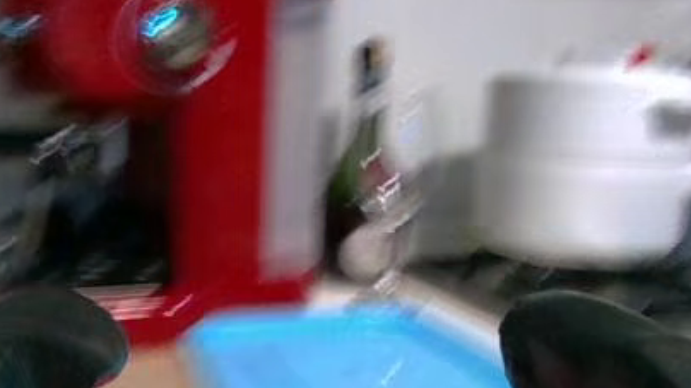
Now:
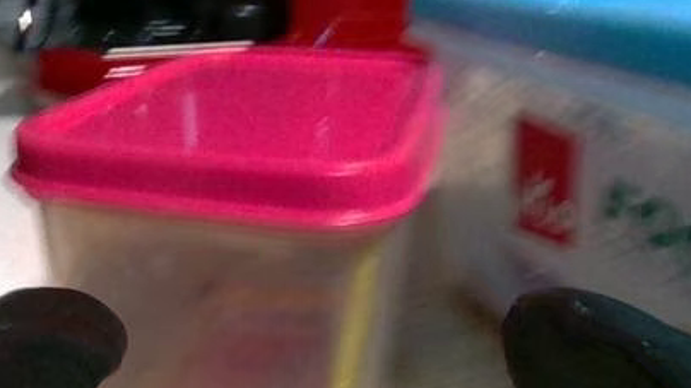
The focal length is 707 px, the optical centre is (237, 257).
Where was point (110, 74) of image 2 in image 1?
hidden
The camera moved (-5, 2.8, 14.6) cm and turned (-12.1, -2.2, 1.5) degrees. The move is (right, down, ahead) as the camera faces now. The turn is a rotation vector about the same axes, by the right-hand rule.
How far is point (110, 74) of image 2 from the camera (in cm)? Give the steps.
In image 1: hidden, so can't triangulate
Depth ≈ 33.7 cm
